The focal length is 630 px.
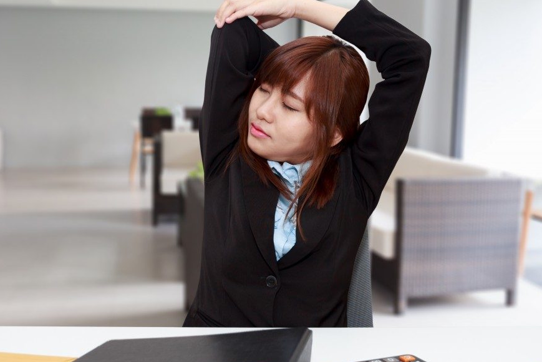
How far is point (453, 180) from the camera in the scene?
10.8ft

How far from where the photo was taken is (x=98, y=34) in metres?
10.5

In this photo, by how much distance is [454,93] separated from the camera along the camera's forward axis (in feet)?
16.7

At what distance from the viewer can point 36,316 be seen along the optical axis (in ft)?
11.0

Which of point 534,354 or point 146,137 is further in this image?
point 146,137

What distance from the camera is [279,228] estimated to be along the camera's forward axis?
41.4 inches

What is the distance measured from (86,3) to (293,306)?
9777 millimetres

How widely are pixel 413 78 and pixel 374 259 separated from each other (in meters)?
2.83

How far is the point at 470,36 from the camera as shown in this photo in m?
5.01

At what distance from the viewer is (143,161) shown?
832 cm

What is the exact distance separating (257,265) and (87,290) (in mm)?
3035

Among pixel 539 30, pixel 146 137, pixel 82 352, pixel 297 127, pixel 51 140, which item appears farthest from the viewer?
pixel 51 140

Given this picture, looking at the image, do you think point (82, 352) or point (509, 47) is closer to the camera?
point (82, 352)

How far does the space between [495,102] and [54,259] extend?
3614mm

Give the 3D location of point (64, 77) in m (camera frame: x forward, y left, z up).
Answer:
(10.53, 3.40, 1.71)

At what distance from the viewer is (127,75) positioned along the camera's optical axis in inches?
420

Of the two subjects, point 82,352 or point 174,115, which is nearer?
point 82,352

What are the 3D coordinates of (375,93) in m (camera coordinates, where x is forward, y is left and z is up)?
(1.05, -0.17, 0.15)

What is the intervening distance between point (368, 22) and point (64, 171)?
376 inches

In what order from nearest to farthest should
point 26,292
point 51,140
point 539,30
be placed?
point 26,292 → point 539,30 → point 51,140

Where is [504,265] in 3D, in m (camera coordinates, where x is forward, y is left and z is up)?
(3.48, -1.30, -0.47)

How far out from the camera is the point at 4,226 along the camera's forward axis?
5633mm

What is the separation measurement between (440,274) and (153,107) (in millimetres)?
7916
